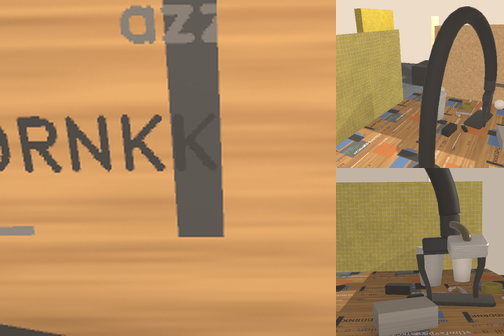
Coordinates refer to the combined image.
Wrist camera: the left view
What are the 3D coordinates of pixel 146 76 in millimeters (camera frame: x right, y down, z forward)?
(-4, -19, 126)

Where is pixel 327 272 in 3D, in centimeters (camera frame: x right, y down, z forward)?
(3.8, 2.5, 13.7)

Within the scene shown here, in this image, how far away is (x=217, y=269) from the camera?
0.141 meters

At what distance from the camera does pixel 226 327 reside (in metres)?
0.147

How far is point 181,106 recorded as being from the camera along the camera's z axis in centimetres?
12.7

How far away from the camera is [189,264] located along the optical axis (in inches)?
5.56

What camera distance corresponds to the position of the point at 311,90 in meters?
0.122

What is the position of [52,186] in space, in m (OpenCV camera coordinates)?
(-0.026, 0.004, 0.138)

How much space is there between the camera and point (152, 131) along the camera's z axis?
5.12 inches

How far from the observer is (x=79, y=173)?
13.6cm

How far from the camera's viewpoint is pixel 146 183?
0.442ft

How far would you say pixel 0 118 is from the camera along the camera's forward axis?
0.134 meters
